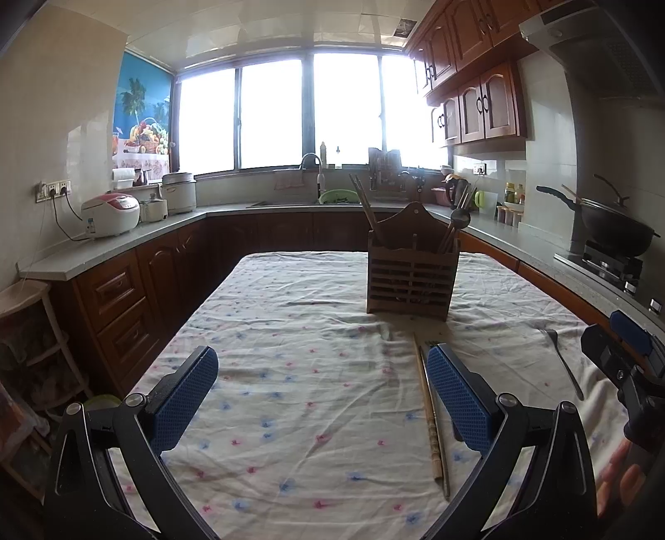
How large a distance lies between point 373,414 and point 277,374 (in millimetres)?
124

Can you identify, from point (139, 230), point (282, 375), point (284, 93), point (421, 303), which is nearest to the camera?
point (282, 375)

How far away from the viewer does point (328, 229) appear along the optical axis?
1.557 metres

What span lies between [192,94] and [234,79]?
1.523 ft

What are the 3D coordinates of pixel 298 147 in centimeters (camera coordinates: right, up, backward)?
(-19.0, 111.5, -208.8)

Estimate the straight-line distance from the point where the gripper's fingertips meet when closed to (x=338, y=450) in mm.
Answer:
138

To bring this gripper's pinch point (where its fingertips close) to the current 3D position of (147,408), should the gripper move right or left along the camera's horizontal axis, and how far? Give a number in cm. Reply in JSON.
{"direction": "left", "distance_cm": 5.4}

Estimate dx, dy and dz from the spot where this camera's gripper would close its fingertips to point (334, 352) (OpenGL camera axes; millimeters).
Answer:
(19, -72, -200)

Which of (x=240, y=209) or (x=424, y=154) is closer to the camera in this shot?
(x=240, y=209)

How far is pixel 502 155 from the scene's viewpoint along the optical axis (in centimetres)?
125.5

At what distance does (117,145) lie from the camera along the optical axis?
125.6 centimetres

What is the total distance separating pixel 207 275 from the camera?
5.335 ft

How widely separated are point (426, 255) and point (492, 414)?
0.337 metres

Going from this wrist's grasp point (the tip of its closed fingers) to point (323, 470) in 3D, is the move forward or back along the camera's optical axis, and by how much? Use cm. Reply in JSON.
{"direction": "forward", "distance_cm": 3.9}

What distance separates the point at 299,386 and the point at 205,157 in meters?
2.470

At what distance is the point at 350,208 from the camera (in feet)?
4.941

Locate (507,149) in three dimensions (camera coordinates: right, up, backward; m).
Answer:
(1.148, 0.755, -1.120)

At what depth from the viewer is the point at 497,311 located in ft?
1.310

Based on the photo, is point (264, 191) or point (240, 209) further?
point (264, 191)

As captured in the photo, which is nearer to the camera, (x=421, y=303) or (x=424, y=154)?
(x=421, y=303)

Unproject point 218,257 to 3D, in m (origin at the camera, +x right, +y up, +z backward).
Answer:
(-0.685, 0.104, -1.647)

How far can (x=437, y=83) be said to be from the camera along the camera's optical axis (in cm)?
125.8

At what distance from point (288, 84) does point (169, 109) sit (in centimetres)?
119.2

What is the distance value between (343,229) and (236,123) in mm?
1502

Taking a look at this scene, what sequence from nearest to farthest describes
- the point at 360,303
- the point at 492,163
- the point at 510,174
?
the point at 360,303 < the point at 510,174 < the point at 492,163

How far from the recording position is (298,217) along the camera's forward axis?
5.050ft

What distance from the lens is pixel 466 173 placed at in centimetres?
179.5
